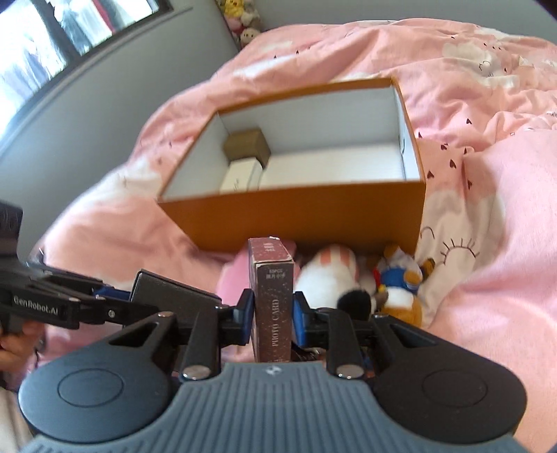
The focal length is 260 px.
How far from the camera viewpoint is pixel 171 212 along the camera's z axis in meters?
0.316

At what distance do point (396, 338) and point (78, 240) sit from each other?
0.399m

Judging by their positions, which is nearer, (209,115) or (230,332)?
(230,332)

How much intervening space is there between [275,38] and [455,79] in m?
0.777

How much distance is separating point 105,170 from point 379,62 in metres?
1.404

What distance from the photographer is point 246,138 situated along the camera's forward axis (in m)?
0.426

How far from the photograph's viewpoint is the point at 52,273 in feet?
0.573

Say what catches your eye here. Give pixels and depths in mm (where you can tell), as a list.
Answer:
- pink duvet (487, 208): 216 mm
- orange box (299, 216): 262 mm
- window (52, 38)
- grey wall (87, 115): 1027 mm

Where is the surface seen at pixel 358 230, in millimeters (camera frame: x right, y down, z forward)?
(86, -5, 257)

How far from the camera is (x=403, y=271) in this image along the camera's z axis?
23.6 cm

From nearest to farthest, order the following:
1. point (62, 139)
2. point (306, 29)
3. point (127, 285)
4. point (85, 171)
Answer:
point (127, 285)
point (306, 29)
point (62, 139)
point (85, 171)

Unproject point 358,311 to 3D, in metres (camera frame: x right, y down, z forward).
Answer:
(0.072, 0.064, 0.206)

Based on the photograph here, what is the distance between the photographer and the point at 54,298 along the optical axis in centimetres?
11.9

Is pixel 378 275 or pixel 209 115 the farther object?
pixel 209 115

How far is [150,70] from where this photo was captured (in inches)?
49.60

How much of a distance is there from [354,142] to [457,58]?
35.1 cm

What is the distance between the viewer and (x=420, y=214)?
21.4 centimetres

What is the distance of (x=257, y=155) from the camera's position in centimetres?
42.8
